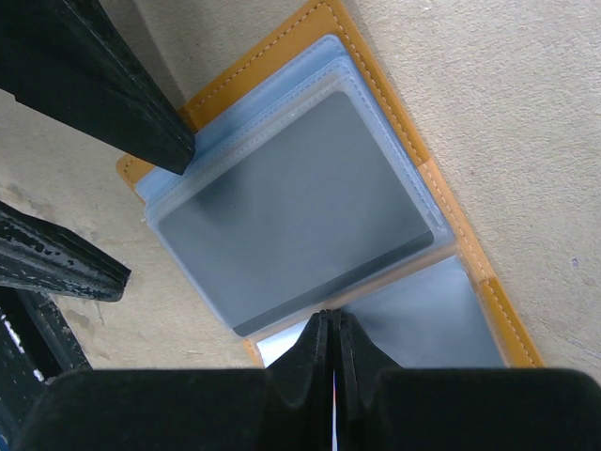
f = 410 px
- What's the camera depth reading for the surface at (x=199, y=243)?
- about 6.0 inches
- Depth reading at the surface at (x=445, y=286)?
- about 5.1 inches
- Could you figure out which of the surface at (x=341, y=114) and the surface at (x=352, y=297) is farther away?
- the surface at (x=352, y=297)
